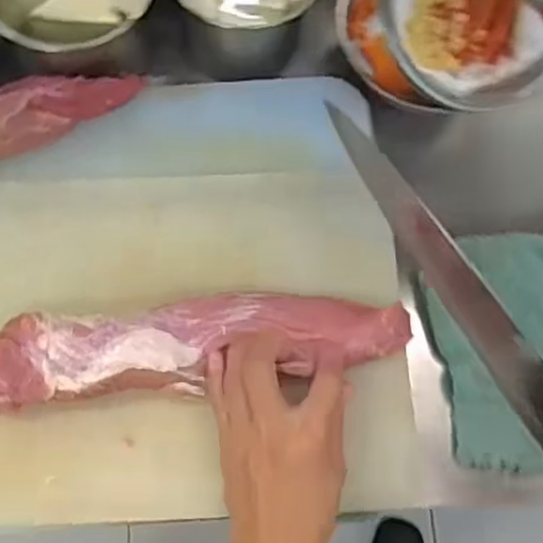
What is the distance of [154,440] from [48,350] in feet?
0.352

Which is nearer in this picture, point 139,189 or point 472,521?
point 139,189

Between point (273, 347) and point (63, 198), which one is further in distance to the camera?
point (63, 198)

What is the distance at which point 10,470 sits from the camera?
45.1 cm

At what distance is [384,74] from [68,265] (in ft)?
0.973

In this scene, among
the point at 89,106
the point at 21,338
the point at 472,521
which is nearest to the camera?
the point at 21,338

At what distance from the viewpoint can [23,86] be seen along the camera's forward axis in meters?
0.497

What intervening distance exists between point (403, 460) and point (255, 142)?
266 millimetres

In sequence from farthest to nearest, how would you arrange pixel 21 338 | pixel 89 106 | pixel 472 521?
1. pixel 472 521
2. pixel 89 106
3. pixel 21 338

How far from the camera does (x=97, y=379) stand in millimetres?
441

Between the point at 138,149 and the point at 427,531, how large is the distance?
1.095 meters

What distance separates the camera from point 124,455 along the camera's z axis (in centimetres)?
46.7

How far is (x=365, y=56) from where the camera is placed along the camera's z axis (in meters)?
0.557

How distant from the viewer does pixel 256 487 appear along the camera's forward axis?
16.08 inches

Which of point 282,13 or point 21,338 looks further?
point 282,13

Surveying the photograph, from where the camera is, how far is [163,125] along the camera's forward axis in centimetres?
52.1

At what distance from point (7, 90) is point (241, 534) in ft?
1.196

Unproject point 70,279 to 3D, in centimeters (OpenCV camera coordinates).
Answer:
(-16.0, 0.6, 51.1)

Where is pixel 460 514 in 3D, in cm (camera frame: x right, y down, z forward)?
(40.5, 52.7, 143.9)

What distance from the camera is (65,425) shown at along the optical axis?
459 millimetres

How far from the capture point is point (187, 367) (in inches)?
17.72

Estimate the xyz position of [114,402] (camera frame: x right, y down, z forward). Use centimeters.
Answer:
(-11.5, 9.6, 46.9)

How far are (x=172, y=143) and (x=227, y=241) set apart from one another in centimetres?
8.8
